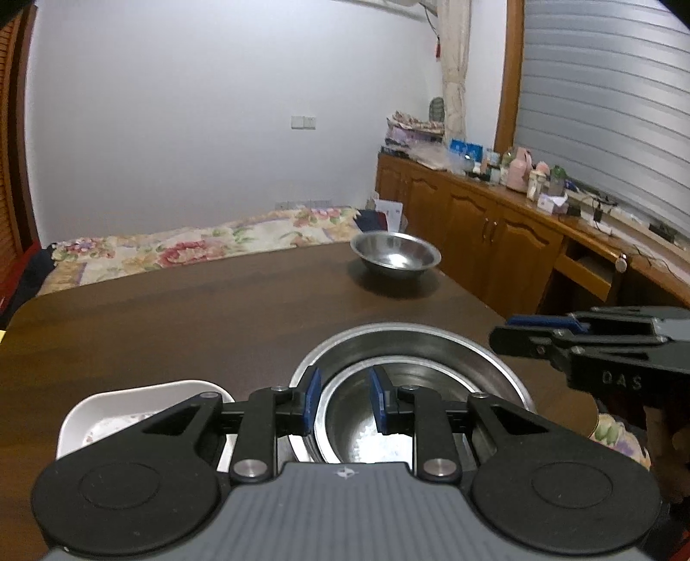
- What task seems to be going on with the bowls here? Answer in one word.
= Stacking
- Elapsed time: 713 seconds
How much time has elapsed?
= The elapsed time is 713 seconds.
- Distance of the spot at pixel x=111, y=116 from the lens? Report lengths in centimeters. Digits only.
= 125.9
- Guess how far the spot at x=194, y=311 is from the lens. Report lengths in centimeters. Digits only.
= 34.3
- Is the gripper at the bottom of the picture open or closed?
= The gripper is open.
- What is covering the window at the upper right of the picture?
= Grey blinds
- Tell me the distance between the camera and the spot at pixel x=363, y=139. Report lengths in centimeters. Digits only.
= 204.0
